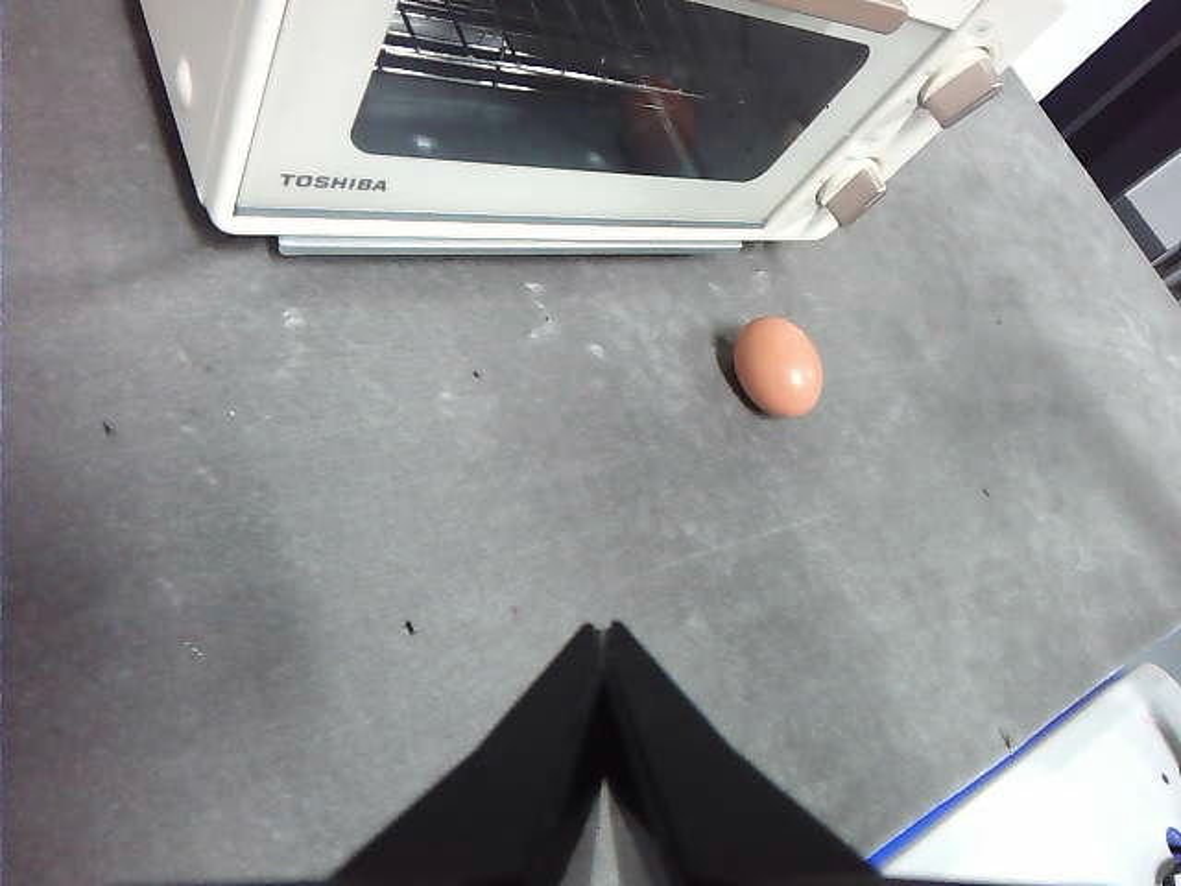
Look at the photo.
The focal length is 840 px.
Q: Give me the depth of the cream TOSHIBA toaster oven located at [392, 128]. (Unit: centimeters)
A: ~30.6 cm
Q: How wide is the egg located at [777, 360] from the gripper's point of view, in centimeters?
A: ~4.6 cm
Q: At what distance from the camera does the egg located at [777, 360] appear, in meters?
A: ~0.446 m
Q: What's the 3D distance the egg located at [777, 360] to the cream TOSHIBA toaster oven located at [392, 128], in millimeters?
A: ~231 mm
